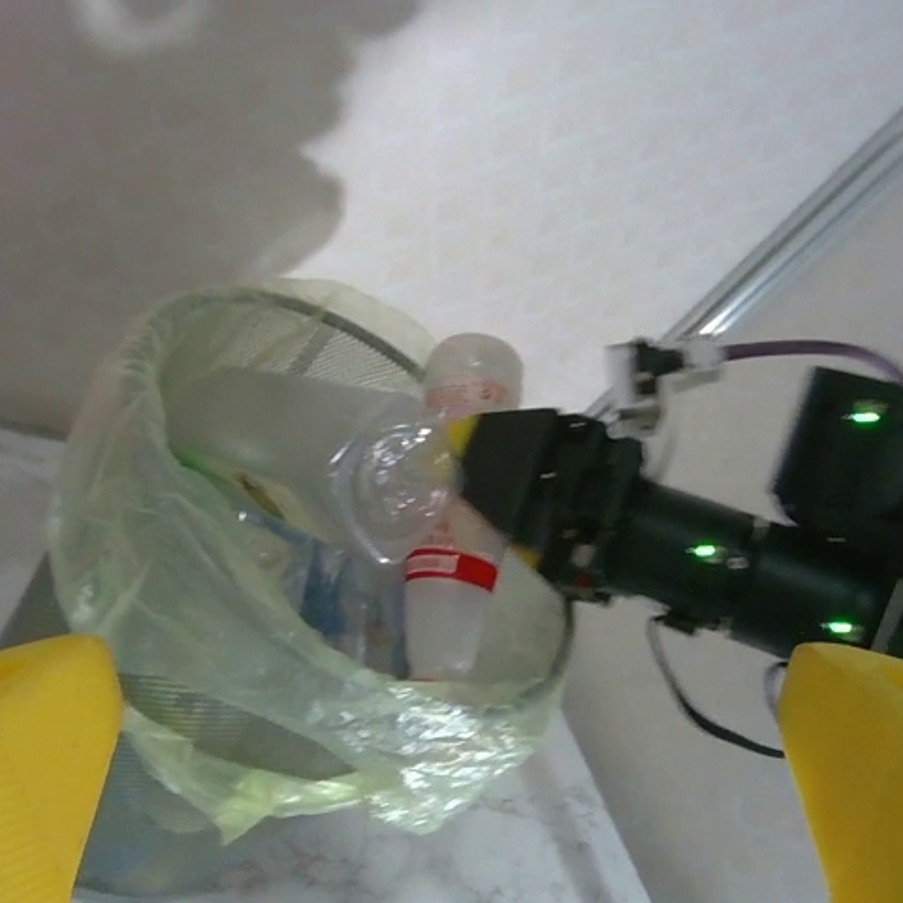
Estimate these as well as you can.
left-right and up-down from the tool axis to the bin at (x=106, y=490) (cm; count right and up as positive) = [-12.9, -7.6]
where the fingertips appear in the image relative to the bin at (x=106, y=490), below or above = below
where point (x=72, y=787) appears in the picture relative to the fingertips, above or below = below
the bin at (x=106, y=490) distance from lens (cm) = 27.4
